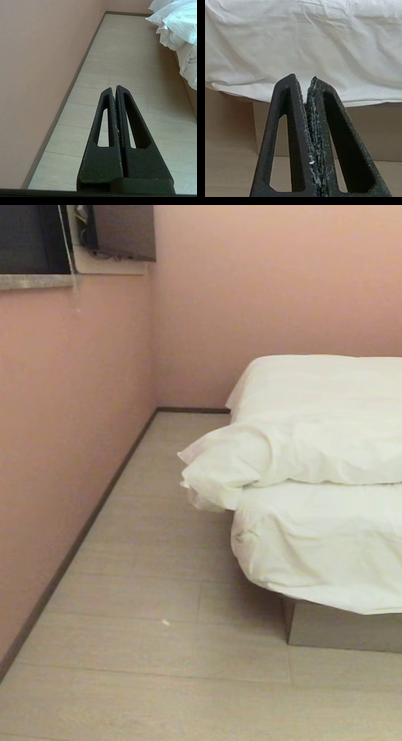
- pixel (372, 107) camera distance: 0.965 m.
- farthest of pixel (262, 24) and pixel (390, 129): Pixel (390, 129).
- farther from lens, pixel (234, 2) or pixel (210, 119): Pixel (210, 119).
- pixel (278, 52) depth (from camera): 0.802 m.
